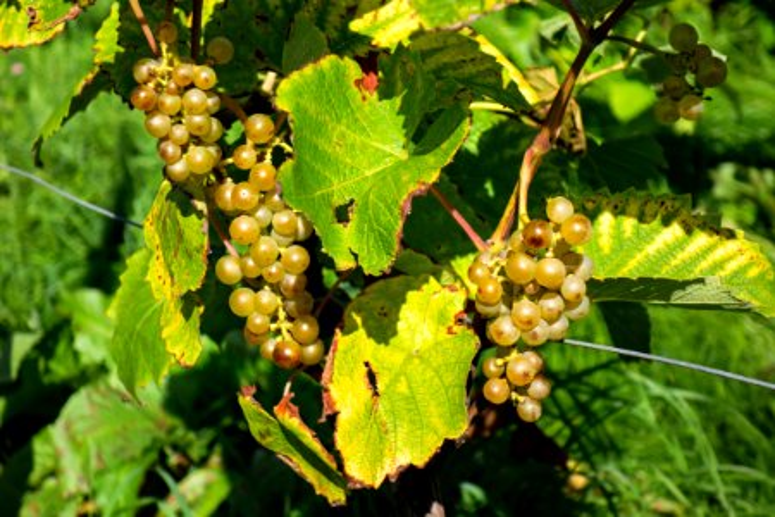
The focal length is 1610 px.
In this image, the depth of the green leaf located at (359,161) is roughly 72.4 centimetres.
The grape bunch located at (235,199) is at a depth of 74.3 centimetres.
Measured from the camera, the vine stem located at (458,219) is 74.7 centimetres away.
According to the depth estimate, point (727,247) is 74.2 centimetres from the camera.
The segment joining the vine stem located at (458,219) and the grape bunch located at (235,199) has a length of 10.4 centimetres.
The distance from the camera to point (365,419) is 75.3 centimetres.
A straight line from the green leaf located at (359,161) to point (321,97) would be 3.3 centimetres long.
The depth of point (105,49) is 82.9 centimetres.
